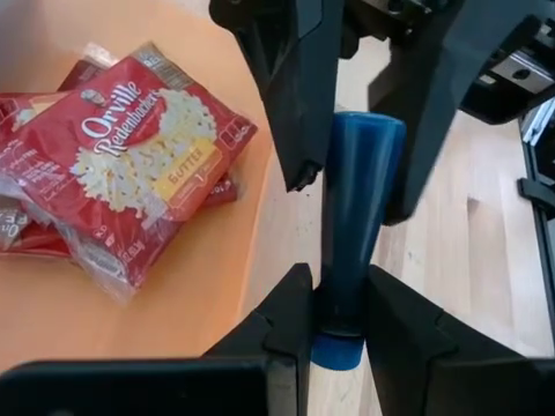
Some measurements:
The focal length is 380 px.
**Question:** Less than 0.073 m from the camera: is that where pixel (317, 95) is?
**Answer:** no

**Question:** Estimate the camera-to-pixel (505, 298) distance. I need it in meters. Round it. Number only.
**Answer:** 0.33

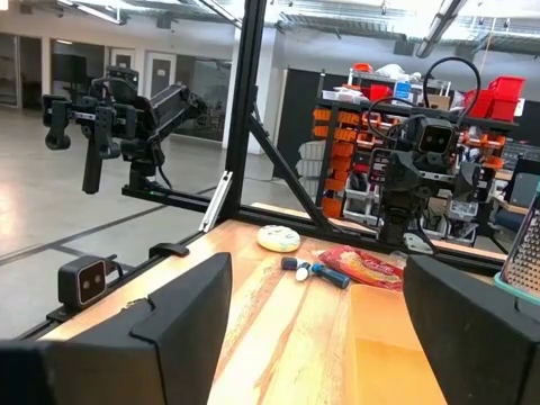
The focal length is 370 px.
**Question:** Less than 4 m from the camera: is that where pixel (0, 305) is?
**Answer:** yes

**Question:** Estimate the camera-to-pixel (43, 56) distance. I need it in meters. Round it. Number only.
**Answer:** 5.30

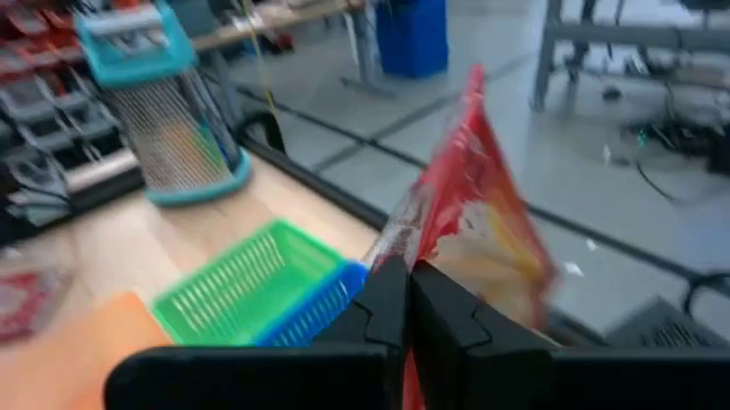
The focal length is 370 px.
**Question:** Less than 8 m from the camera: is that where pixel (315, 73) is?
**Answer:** yes

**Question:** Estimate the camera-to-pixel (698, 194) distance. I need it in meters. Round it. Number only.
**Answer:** 1.65

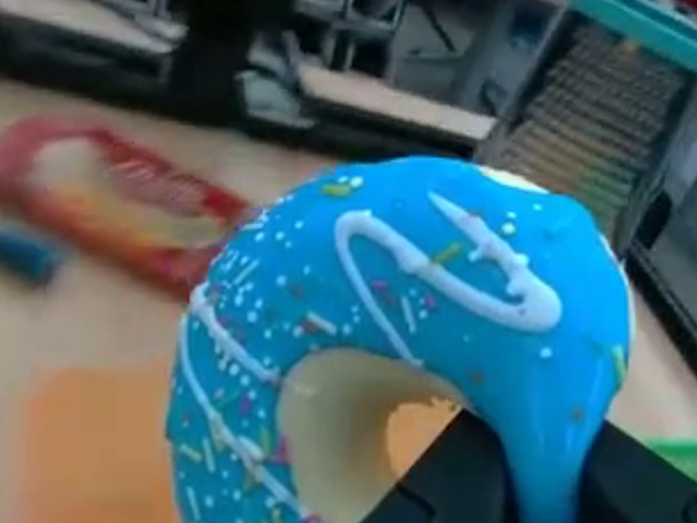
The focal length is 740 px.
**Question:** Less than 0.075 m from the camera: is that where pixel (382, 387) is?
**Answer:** no

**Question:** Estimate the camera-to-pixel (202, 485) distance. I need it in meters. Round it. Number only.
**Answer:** 0.11

